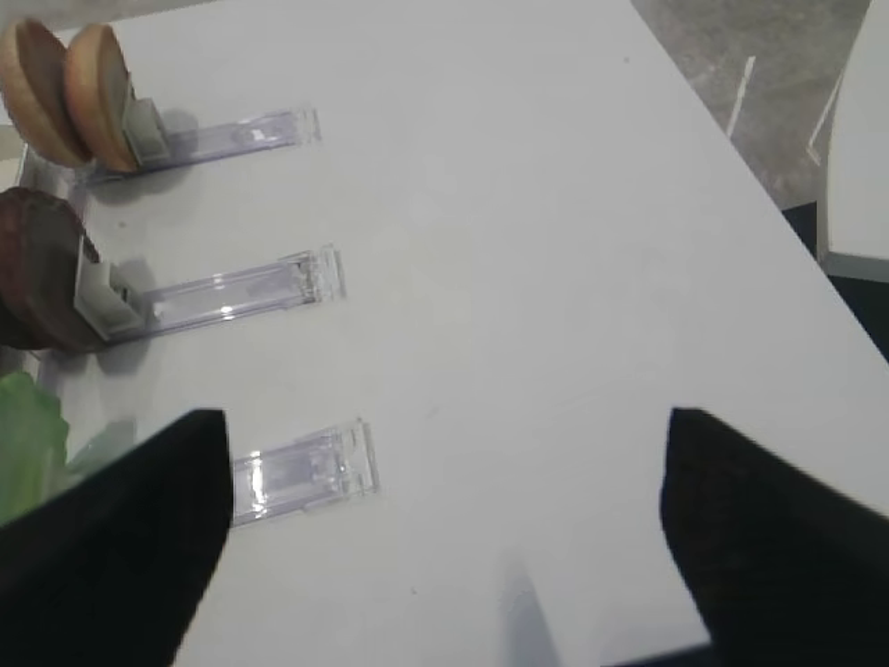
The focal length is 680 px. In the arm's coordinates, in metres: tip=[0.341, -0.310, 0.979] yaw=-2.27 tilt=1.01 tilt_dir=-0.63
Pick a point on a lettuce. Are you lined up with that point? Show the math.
Lettuce: at (25, 432)
Spot straight below the gripper: (495, 655)
Gap right in the image ≈ -0.194 m
Gap up in the image ≈ 0.076 m
Image right, in the arm's axes = (cos(yaw), sin(yaw)) = (cos(-2.27), sin(-2.27)) = (-0.644, -0.765)
Image up, in the arm's axes = (-sin(yaw), cos(yaw)) = (0.765, -0.644)
Move = gap right × image right + gap up × image up = -0.194 × (-0.644, -0.765) + 0.076 × (0.765, -0.644) = (0.183, 0.099) m
Target = tip + move = (0.341, -0.310) + (0.183, 0.099) = (0.524, -0.211) m
Distance to move = √(0.183² + 0.099²) = 0.208 m
Lined up (within 0.02 m)? 0.208 ≥ 0.02, so no
